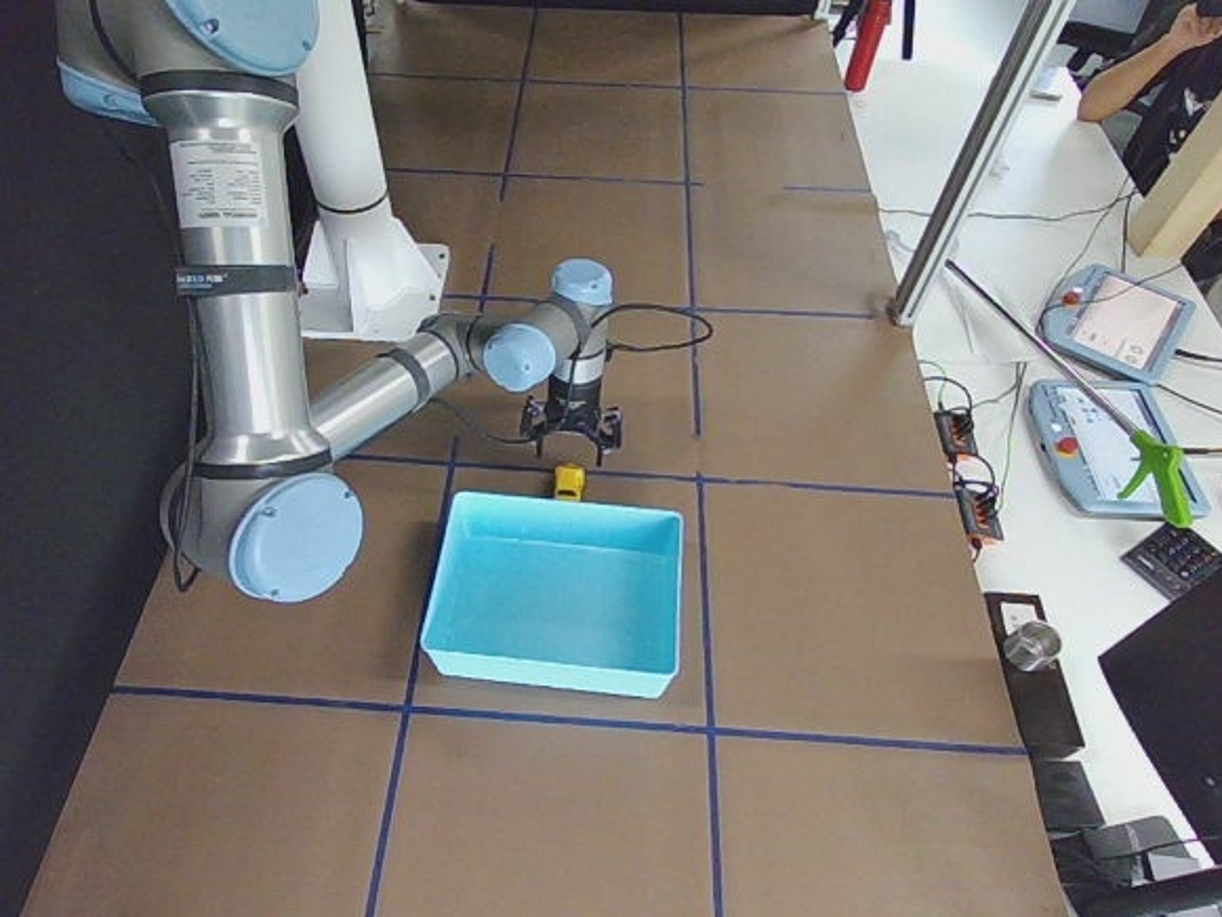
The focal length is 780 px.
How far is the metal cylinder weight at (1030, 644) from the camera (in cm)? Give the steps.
Edge pixels: (1002, 644), (1058, 644)
Real size ≈ 7.8 cm
Size in the image = 1058 − 1002 = 56 px
Depth = focal length × real size / size in the image = 780 × 7.8 / 56 = 108.6 cm
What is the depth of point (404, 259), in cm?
141.7
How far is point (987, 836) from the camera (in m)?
0.933
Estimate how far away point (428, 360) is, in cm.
94.4
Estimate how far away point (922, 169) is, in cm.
190.8
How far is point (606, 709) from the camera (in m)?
1.023
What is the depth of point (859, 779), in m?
0.974
